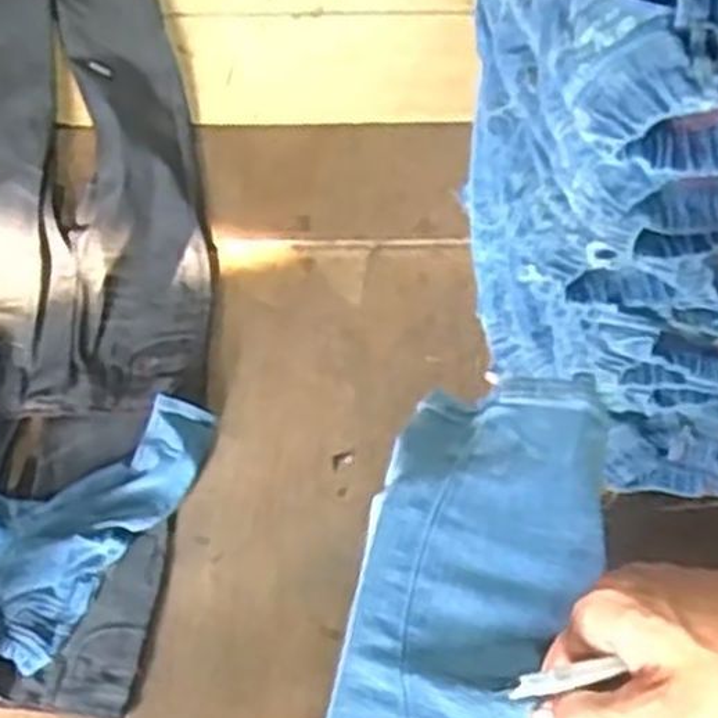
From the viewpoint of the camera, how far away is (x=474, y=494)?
0.527m

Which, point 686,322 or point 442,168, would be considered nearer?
point 686,322

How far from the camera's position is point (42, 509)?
55.25 inches

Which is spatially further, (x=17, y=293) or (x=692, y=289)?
(x=17, y=293)

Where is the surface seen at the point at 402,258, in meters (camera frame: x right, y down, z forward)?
(0.063, -0.146, 1.653)

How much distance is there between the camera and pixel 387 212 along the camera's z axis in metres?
1.675

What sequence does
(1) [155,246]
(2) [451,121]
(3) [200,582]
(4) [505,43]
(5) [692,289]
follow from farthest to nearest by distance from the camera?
(2) [451,121]
(1) [155,246]
(3) [200,582]
(4) [505,43]
(5) [692,289]

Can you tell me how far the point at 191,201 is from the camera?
1.630 meters

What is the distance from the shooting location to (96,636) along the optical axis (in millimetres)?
1371

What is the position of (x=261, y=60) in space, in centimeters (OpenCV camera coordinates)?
(-15.6, -46.6, 177.3)

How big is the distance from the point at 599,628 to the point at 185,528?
41.87 inches

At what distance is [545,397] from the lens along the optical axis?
21.86 inches

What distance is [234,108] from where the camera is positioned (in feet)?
5.730

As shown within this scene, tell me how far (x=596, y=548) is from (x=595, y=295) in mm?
389

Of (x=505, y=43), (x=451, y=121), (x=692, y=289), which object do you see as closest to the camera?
(x=692, y=289)

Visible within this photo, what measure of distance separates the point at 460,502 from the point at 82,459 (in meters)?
1.037

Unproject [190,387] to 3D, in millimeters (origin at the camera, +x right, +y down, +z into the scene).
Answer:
(-235, 40, 1523)

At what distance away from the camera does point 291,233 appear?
166.1cm

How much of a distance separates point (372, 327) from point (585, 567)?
1.100 meters

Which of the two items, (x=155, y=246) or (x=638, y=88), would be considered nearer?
(x=638, y=88)

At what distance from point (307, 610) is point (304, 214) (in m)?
0.596

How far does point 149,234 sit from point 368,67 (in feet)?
1.502

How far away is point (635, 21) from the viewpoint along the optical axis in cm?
68.6
